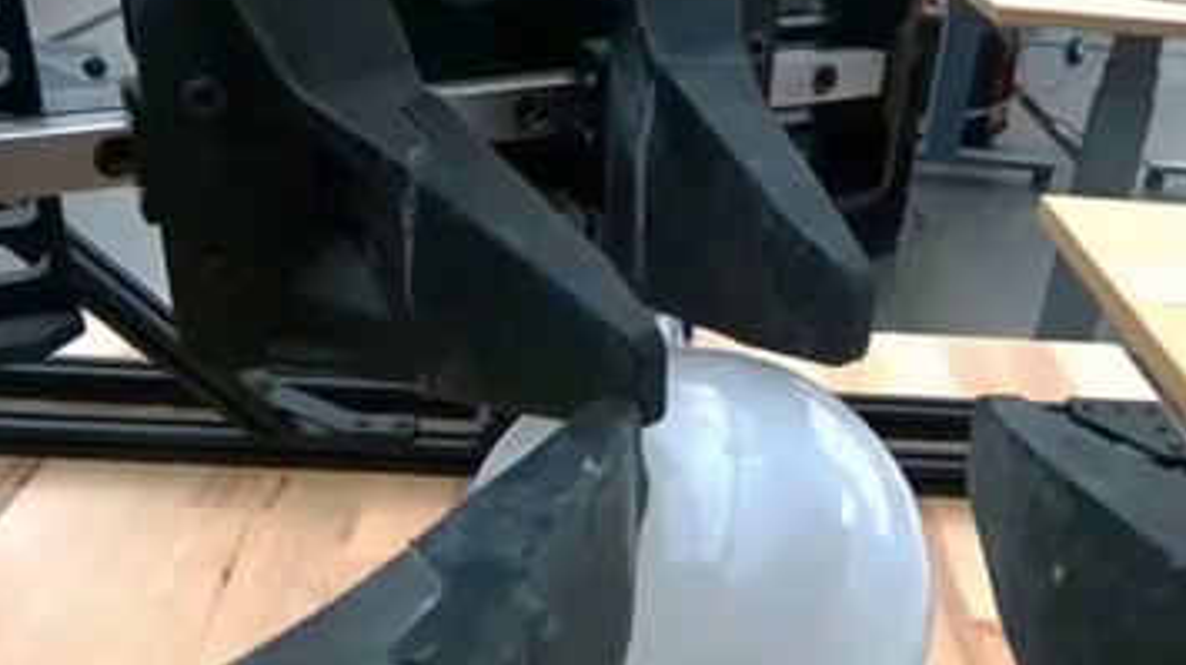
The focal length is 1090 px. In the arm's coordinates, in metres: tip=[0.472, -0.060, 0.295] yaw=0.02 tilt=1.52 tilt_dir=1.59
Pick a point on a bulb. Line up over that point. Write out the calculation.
Bulb: at (760, 583)
Where the gripper would land: (796, 574)
Offset right in the picture: about -0.003 m
Offset up in the picture: about -0.001 m
Picture right, in the arm's axes = (cos(yaw), sin(yaw)) = (cos(0.02), sin(0.02)) = (1.000, 0.020)
Picture up, in the arm's axes = (-sin(yaw), cos(yaw)) = (-0.020, 1.000)
Move = offset right * picture right + offset up * picture up = -0.003 * (1.000, 0.020) + (-0.001) * (-0.020, 1.000) = (-0.003, -0.001) m
Goal = tip + move = (0.472, -0.060) + (-0.003, -0.001) = (0.469, -0.061) m
Length of the move = sqrt((-0.003)^2 + (-0.001)^2) = 0.003 m
Lined up to begin with (within 0.02 m)? 0.003 < 0.02, so yes
